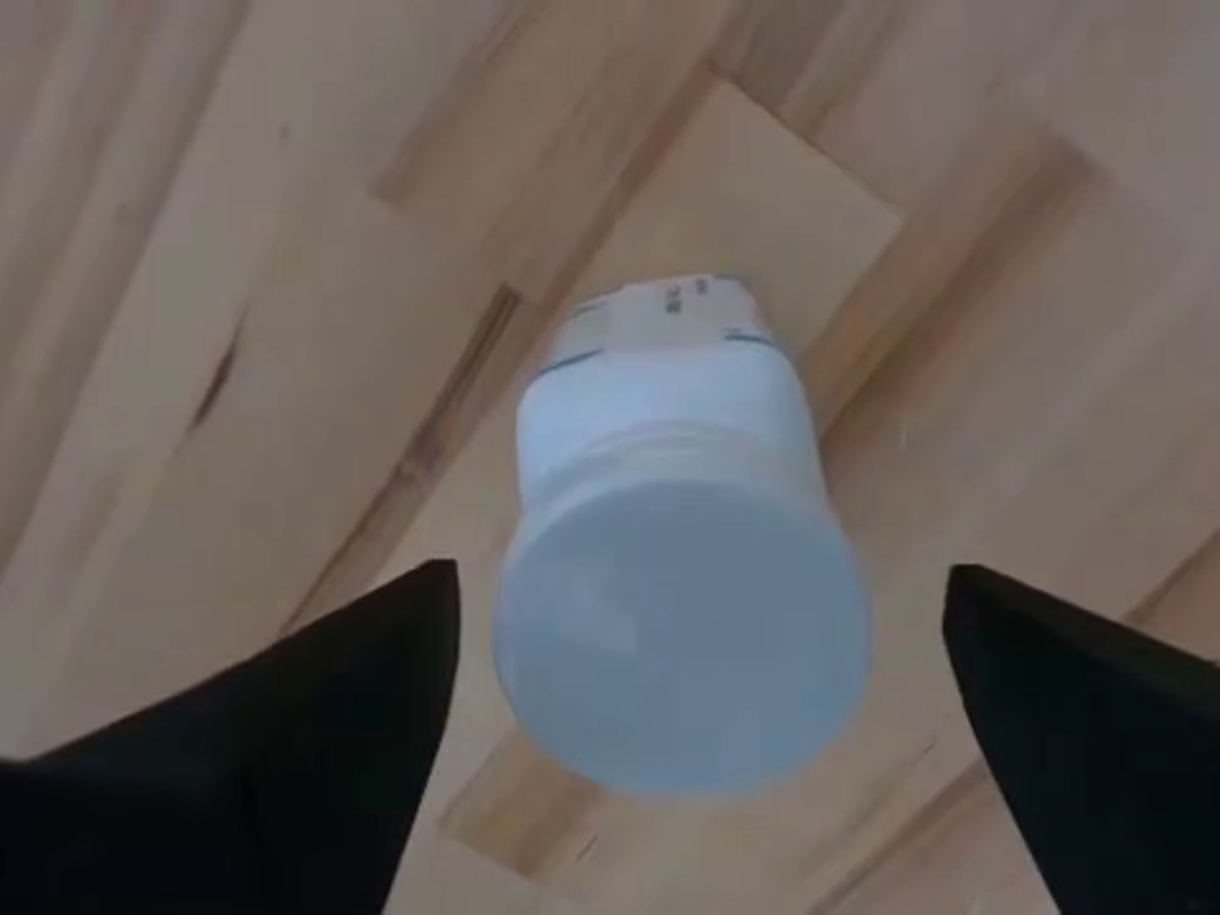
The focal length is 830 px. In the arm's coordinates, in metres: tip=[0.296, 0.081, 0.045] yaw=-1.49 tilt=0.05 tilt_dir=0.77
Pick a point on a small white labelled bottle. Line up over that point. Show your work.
Small white labelled bottle: pixel (684, 573)
Where the gripper would land: (719, 608)
Offset right in the picture: about -0.006 m
Offset up in the picture: about 0.016 m
Picture right, in the arm's axes = (cos(yaw), sin(yaw)) = (cos(-1.49), sin(-1.49)) = (0.081, -0.997)
Picture up, in the arm's axes = (-sin(yaw), cos(yaw)) = (0.997, 0.081)
Move = offset right * picture right + offset up * picture up = -0.006 * (0.081, -0.997) + 0.016 * (0.997, 0.081) = (0.015, 0.007) m
New position = tip + move = (0.296, 0.081) + (0.015, 0.007) = (0.311, 0.088) m
Length of the move = sqrt(0.015^2 + 0.007^2) = 0.017 m
Lined up already (within 0.02 m)? 0.017 < 0.02, so yes
